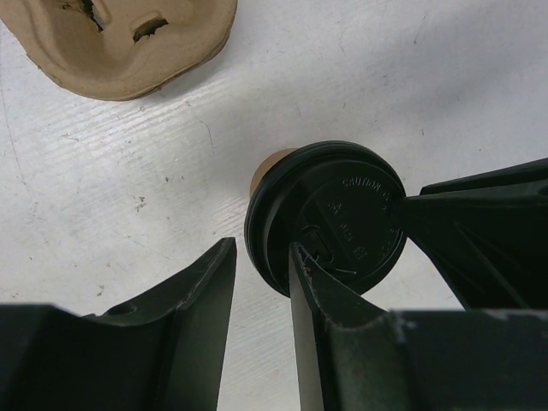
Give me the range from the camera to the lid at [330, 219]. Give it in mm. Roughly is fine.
About 164 mm from the camera.
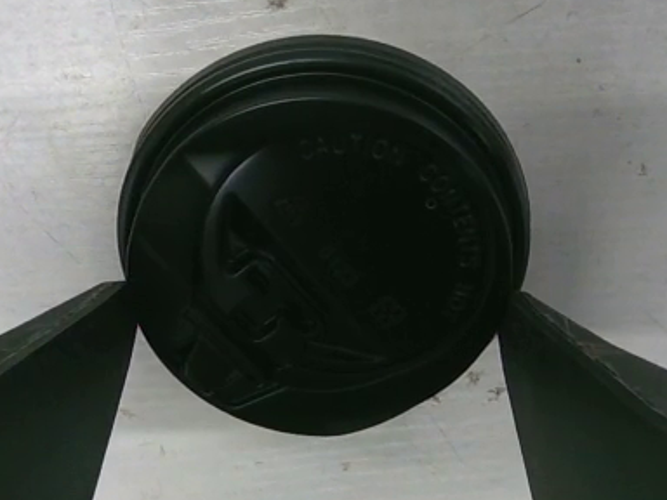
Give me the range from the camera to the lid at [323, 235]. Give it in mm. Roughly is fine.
About 130 mm from the camera.
